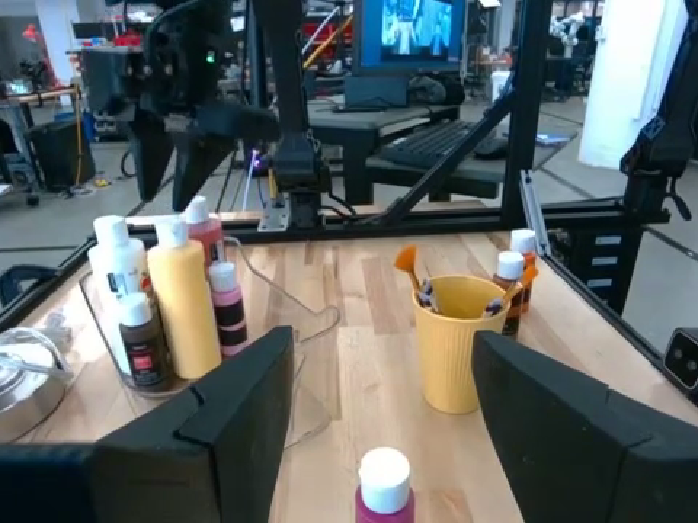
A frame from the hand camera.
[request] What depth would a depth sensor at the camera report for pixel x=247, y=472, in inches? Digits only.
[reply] 2.8
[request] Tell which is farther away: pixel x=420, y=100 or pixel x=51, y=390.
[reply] pixel x=420, y=100
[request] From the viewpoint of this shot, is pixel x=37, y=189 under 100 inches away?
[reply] no
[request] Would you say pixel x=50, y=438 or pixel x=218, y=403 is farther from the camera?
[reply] pixel x=50, y=438
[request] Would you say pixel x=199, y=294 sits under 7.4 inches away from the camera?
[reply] no
